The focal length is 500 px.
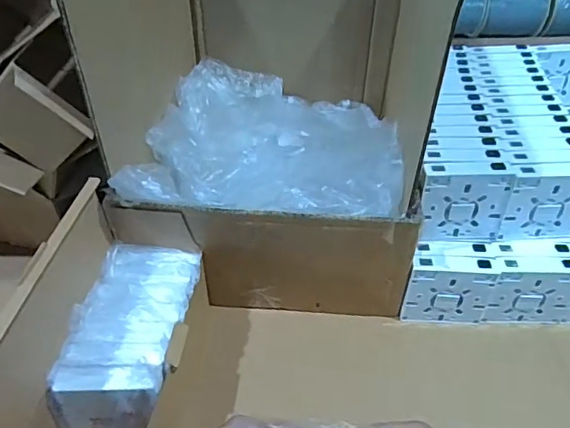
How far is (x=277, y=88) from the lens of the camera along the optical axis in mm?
691

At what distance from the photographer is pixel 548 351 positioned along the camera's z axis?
1.778 feet

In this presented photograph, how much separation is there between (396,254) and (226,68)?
1.176ft

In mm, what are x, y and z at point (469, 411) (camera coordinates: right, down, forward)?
(179, 191, 499)

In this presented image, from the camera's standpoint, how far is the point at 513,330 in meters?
0.56

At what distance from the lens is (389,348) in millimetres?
537

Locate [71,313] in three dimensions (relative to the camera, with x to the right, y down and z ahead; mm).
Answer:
(-186, 86, 433)

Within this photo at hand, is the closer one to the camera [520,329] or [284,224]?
[284,224]

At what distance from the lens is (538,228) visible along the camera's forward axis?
20.68 inches

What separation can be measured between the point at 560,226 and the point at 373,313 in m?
0.22

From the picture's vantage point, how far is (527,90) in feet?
1.93

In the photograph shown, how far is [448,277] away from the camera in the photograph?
513mm

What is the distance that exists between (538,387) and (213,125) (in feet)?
1.47

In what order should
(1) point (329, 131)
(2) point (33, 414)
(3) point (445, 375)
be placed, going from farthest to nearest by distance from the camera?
(1) point (329, 131) > (3) point (445, 375) > (2) point (33, 414)

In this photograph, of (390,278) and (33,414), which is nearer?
(33,414)

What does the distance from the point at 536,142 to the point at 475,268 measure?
0.15 metres

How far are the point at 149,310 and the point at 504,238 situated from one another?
36.9 cm

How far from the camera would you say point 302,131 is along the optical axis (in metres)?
0.59

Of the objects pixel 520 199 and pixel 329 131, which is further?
pixel 329 131

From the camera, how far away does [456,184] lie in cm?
48.7

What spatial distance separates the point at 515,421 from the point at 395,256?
0.628ft

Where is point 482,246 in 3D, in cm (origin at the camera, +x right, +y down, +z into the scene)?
(20.7, 3.3, 52.8)

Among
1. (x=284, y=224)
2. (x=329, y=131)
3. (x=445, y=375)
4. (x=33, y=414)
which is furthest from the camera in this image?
(x=329, y=131)
